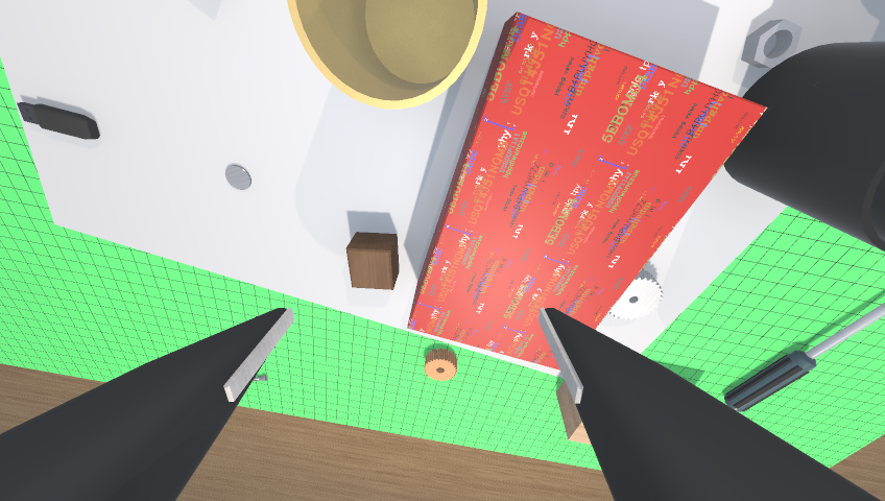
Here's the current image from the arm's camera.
1. Does the TCP fall short of the gear seen at (440, 364) after 0.09 m along its heading? Return a boolean.
True
2. fingertips to the nut, full move in tool frame pls
Answer in metres.
The fingertips need to go 0.189 m right, 0.091 m up and 0.120 m forward.
3. Find the gripper displacement, left-right and up-down in the camera view, that aligns it with the mug seen at (821, 138). Answer in metres.
0.178 m right and 0.048 m up in the tool frame.
4. find the forward offset of the gear seen at (639, 297) from the fingertips along the gripper's pointing direction
Answer in metres.
0.137 m or so.
5. how much to move the arm left or right and up or down so it lines up with the box seen at (566, 186)
Answer in metres.
It needs 0.072 m right and 0.023 m up.
